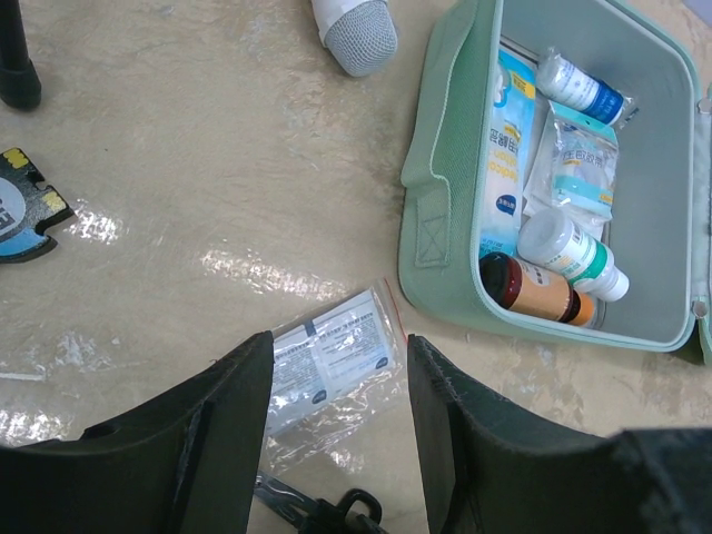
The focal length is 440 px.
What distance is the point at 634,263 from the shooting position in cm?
37.6

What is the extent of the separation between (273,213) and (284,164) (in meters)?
0.034

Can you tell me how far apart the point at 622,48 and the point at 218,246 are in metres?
0.359

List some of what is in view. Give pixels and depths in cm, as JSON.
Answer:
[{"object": "table", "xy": [223, 168], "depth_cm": 26.6}, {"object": "sachet bag", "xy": [329, 362], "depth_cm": 27.6}]

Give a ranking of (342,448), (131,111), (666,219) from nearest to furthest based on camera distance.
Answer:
(131,111) → (342,448) → (666,219)

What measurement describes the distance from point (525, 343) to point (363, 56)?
0.257m

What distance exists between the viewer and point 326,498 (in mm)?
278

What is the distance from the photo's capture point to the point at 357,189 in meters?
0.306

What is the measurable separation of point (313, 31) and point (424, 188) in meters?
0.137

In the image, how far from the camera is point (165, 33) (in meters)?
0.257

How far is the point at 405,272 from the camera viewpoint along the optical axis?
30.1 cm

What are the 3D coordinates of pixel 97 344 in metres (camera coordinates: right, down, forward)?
(-0.142, 0.039, 0.229)

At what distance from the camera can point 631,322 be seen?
366mm

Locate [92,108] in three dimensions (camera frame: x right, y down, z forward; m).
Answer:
(-0.149, -0.089, 0.237)

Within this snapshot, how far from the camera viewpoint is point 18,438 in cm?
21.1

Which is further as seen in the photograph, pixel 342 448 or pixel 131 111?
pixel 342 448

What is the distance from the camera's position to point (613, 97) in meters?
0.380
